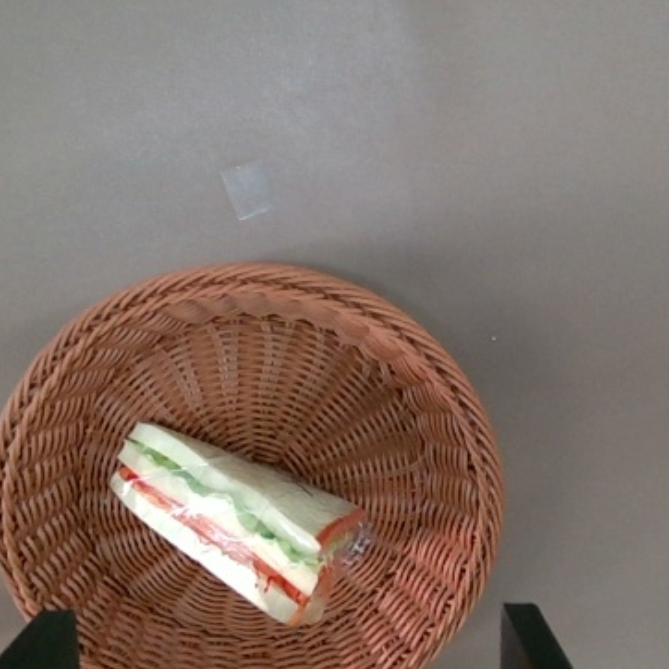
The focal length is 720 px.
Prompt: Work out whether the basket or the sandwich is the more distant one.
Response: The basket sits farther back.

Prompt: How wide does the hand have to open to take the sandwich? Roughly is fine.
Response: That'd be about 6 centimetres.

